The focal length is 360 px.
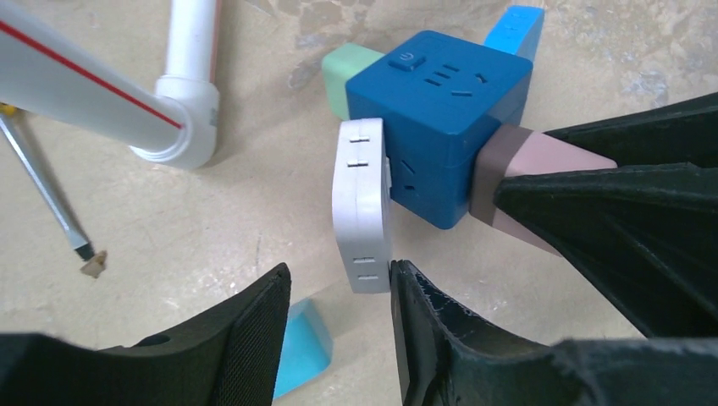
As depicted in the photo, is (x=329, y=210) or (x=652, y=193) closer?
(x=652, y=193)

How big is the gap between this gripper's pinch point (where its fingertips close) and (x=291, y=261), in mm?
89

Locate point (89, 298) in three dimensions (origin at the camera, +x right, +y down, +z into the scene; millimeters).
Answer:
(-168, 56, 219)

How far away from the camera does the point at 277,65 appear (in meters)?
0.232

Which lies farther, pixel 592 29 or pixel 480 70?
pixel 592 29

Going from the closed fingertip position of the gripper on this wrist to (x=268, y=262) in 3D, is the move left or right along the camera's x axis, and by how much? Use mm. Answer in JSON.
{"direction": "left", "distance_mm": 52}

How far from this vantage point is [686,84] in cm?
25.0

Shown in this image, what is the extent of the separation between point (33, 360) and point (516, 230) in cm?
14.3

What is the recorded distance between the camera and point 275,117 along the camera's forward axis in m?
0.230

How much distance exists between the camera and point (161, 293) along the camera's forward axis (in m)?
0.222

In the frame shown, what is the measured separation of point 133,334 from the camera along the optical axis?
0.220 meters

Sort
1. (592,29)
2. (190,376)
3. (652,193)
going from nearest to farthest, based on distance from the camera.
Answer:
(190,376)
(652,193)
(592,29)

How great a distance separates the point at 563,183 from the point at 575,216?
1.2cm

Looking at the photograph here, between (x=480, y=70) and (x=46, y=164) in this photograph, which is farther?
(x=46, y=164)

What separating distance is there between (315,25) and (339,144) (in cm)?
14.2

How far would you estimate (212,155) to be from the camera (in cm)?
22.7

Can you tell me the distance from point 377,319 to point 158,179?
0.162 m

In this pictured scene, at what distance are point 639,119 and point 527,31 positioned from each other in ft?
0.240

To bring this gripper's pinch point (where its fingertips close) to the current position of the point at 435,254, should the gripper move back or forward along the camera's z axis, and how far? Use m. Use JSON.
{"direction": "forward", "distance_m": 0.086}

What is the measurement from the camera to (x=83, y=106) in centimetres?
11.3

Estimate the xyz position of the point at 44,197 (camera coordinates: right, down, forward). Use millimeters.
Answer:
(-190, -5, 213)

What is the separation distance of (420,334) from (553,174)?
0.074 meters

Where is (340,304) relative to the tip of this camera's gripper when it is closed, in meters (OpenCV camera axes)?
(-0.007, 0.038, 0.081)

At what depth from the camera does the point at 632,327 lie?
24.1 cm

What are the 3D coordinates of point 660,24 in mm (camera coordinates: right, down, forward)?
(205, -126, 250)

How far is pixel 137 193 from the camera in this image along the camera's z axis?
223 millimetres

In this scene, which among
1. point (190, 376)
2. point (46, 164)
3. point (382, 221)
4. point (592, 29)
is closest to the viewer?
point (190, 376)
